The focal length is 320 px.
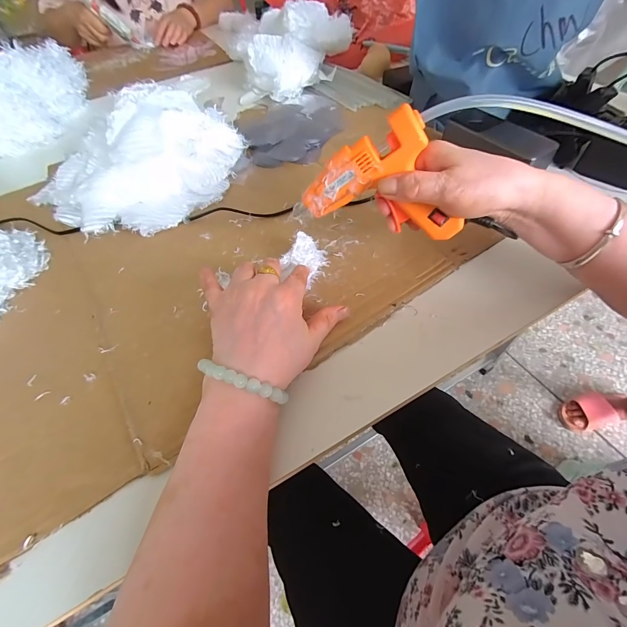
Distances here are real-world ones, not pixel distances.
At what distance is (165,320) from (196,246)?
10.5 cm

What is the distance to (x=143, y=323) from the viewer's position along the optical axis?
327mm

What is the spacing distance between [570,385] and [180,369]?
4.166 ft

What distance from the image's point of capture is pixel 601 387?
3.463 ft

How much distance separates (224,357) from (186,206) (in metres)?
0.269

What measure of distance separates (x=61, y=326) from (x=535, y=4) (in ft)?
2.058

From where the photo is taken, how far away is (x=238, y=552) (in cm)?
18.0

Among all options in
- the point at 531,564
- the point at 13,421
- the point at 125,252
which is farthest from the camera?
the point at 125,252

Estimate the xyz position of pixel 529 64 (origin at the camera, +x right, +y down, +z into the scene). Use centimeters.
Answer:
(27.9, -32.1, 40.9)

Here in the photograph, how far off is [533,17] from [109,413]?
2.007 feet

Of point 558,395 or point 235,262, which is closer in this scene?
point 235,262

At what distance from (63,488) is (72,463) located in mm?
18

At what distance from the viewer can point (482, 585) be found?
182 millimetres

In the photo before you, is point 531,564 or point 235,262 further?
point 235,262

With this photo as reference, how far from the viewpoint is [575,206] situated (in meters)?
0.245

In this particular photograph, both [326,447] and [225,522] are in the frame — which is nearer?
[225,522]

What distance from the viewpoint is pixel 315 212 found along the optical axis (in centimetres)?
29.3

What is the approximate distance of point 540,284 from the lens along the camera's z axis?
12.94 inches

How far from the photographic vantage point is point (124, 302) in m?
0.345

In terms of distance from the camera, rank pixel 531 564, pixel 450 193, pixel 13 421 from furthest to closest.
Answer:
pixel 13 421 > pixel 450 193 > pixel 531 564

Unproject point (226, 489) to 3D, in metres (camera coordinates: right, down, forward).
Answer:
(-0.053, 0.107, 0.194)

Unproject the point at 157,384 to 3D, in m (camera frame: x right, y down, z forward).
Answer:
(-0.141, 0.064, 0.287)

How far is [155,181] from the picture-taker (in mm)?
408
